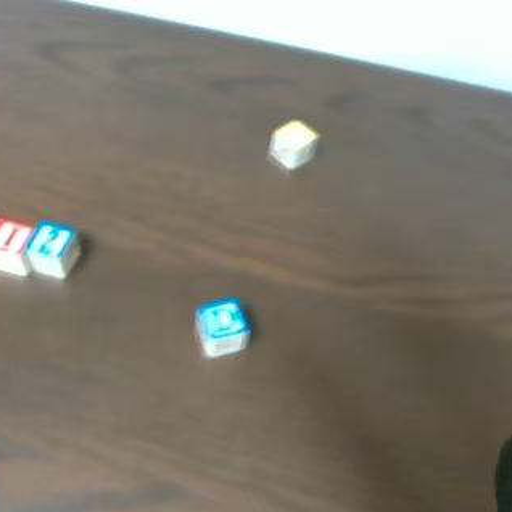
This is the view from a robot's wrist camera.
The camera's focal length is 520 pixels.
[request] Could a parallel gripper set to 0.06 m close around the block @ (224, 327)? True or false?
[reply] True
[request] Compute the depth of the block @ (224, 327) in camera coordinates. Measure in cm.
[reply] Maybe 38.5 cm.
